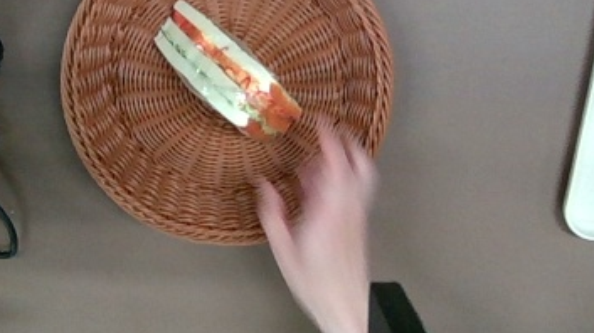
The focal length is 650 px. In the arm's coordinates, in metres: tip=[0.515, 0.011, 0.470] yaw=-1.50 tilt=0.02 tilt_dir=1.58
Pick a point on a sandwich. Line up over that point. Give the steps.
Sandwich: at (224, 71)
Spot straight below the gripper: (254, 71)
Gap right in the image ~ -0.024 m
Gap up in the image ~ 0.000 m
Image right, in the arm's axes = (cos(yaw), sin(yaw)) = (cos(-1.50), sin(-1.50)) = (0.071, -0.997)
Image up, in the arm's axes = (-sin(yaw), cos(yaw)) = (0.997, 0.071)
Move = gap right * image right + gap up * image up = -0.024 * (0.071, -0.997) + 0.000 * (0.997, 0.071) = (-0.002, 0.024) m
New position = tip + move = (0.515, 0.011) + (-0.002, 0.024) = (0.513, 0.035) m
Length of the move = sqrt((-0.002)**2 + 0.024**2) = 0.024 m
Already lined up (within 0.02 m)? 0.024 >= 0.02, so no
